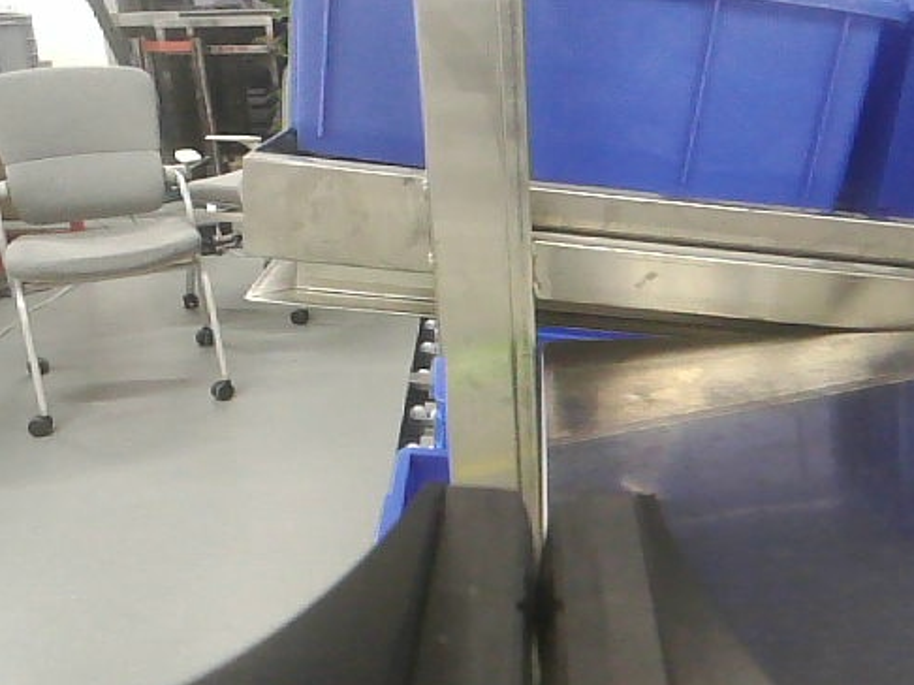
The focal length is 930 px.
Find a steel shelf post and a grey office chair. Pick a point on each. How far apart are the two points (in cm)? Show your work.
Steel shelf post: pixel (476, 202), depth: about 55.6 cm
Grey office chair: pixel (96, 202), depth: about 268.1 cm
Difference in the image plane: about 121.6 cm
Depth difference = 268.1 - 55.6 = 212.5 cm
Distance = sqrt(difference in the image plane^2 + depth difference^2) = sqrt(121.6^2 + 212.5^2) = 244.8 cm
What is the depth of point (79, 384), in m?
2.81
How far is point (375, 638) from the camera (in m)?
0.08
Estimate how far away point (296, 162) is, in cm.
63.1
